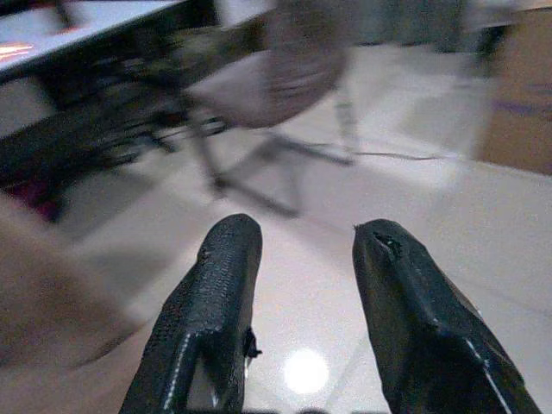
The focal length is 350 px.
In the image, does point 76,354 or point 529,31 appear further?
point 529,31

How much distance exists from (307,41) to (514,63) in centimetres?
65.3

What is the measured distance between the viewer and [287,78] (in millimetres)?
891

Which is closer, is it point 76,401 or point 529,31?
point 76,401

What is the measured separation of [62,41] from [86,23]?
128mm

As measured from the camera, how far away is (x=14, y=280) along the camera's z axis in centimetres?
44.6

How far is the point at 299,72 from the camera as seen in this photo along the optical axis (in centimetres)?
89.8

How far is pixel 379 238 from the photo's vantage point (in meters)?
0.08

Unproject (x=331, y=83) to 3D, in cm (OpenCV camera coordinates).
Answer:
(15.4, -35.9, 101.8)

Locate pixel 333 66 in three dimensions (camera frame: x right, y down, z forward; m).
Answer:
(0.152, -0.388, 0.970)

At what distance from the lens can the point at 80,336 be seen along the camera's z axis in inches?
19.65

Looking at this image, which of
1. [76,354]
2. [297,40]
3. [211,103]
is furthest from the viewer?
[211,103]

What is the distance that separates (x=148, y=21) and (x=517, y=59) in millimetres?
1057

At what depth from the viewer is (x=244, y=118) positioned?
1.02m

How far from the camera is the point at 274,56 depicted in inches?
33.66

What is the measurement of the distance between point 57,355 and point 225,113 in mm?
777

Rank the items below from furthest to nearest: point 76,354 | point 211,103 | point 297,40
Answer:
point 211,103
point 297,40
point 76,354

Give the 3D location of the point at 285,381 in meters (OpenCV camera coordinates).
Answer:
(0.015, 0.427, 0.846)

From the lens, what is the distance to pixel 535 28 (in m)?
0.95

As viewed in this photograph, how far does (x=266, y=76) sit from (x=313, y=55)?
0.13m

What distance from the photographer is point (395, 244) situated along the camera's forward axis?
0.252 feet

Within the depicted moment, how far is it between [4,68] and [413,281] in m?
0.94

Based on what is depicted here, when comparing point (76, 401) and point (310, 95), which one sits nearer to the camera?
point (76, 401)
